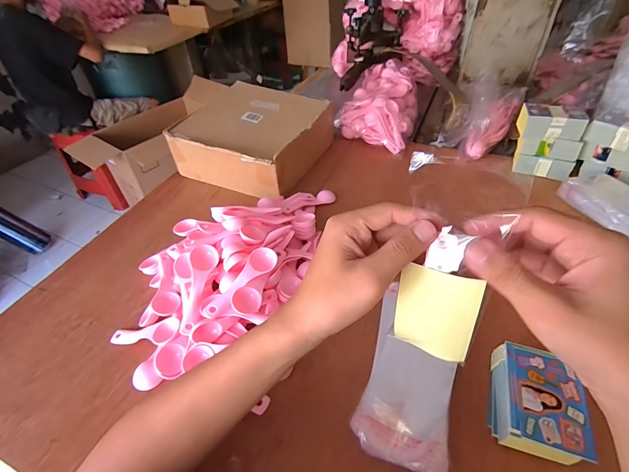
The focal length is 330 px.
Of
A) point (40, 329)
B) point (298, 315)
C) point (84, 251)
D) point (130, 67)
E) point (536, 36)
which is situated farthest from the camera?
point (130, 67)

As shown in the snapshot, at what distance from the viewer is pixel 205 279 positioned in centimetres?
41.8

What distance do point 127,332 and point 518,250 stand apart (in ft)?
1.500

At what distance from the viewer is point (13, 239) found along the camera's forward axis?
1929 mm

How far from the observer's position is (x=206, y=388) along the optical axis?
0.255 metres

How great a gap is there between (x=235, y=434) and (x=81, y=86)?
2569mm

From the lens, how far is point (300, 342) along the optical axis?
0.235 m

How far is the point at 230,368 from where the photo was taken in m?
0.250

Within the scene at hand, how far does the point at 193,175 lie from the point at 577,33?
1016mm

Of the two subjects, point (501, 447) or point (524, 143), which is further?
point (524, 143)

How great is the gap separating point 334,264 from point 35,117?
2426 millimetres

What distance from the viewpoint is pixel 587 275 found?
0.601 ft

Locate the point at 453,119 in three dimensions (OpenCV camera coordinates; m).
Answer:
(0.309, -0.259, 0.737)

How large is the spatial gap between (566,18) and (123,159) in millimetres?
2018

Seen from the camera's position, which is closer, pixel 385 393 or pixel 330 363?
pixel 385 393

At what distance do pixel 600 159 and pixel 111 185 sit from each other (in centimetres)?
240.5

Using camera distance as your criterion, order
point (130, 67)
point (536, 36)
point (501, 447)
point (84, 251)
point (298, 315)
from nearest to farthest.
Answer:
point (298, 315) < point (501, 447) < point (84, 251) < point (536, 36) < point (130, 67)

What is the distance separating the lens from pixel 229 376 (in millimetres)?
253

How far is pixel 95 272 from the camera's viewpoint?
53.4 centimetres

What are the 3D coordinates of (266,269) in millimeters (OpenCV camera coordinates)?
(-63, 44, 428)

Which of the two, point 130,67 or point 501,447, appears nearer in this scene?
point 501,447

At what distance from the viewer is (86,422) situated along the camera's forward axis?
0.367 metres

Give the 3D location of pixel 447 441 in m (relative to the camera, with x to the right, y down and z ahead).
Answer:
(0.128, 0.198, 0.319)
